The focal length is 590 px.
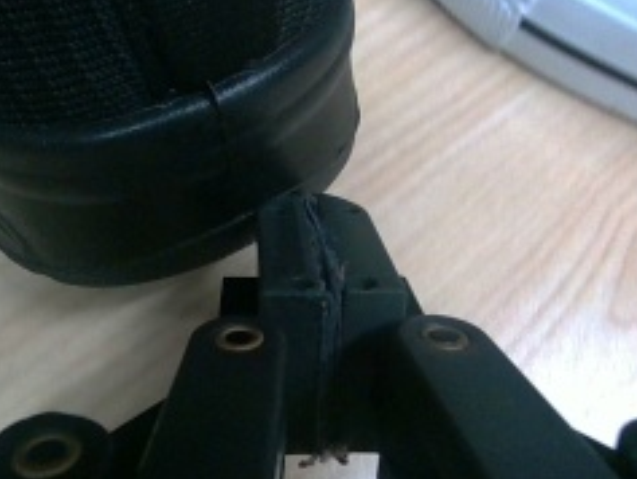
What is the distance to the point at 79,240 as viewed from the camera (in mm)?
97

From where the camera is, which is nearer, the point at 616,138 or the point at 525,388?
the point at 525,388

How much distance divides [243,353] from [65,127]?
43 millimetres

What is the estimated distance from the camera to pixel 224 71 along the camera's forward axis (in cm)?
9.0

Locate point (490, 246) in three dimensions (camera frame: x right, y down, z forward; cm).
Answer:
(3.9, 0.1, 13.9)

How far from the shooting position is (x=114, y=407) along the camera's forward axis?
0.11m

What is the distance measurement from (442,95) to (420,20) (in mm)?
26

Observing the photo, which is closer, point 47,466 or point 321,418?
point 47,466

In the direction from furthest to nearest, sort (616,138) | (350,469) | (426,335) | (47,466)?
(616,138), (350,469), (426,335), (47,466)

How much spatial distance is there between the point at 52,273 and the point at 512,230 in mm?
102

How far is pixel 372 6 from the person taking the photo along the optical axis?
0.541ft

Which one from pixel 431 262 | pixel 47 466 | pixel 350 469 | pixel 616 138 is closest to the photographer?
pixel 47 466

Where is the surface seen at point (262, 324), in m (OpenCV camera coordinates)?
(-0.007, 0.011, 0.076)

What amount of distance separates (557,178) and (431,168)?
32 mm

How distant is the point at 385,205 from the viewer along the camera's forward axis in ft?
0.46

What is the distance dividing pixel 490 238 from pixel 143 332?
3.19 inches

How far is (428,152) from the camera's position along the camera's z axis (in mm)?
147

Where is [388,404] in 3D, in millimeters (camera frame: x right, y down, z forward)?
(9, 22, 80)

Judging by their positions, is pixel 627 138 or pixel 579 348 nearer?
pixel 579 348

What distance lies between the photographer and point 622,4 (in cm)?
13.7

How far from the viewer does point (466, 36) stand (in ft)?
0.54

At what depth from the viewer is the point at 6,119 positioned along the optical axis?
0.08 meters
